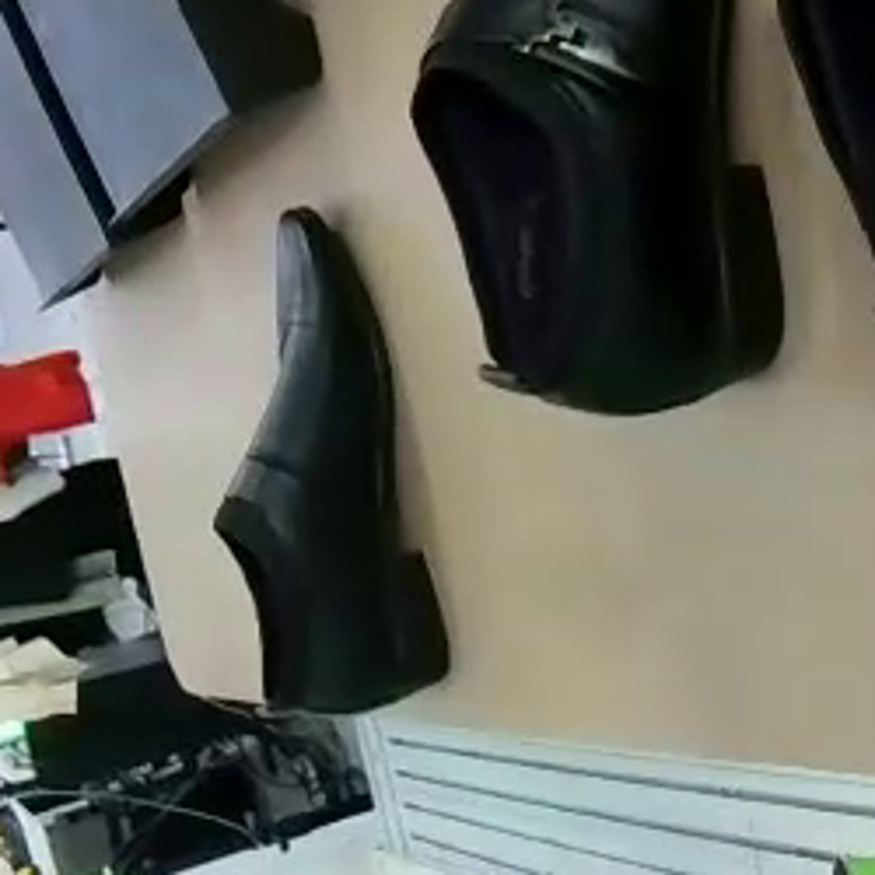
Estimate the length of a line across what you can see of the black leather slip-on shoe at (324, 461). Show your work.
Physical span ~ 8.5 cm
Edges: (237, 480), (395, 447)
Span in pixels = sqrt((395 - 237)**2 + (480 - 447)**2) = 161 px
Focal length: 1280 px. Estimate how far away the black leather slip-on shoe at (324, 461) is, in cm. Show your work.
Distance = focal length * physical span / span in pixels = 1280 * 8.5 / 161 = 67.6 cm
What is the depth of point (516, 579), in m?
0.609
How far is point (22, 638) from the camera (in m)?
2.129
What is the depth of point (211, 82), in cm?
62.7
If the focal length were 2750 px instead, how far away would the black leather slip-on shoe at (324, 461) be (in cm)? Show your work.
Distance = focal length * physical span / span in pixels = 2750 * 8.5 / 161 = 145.2 cm
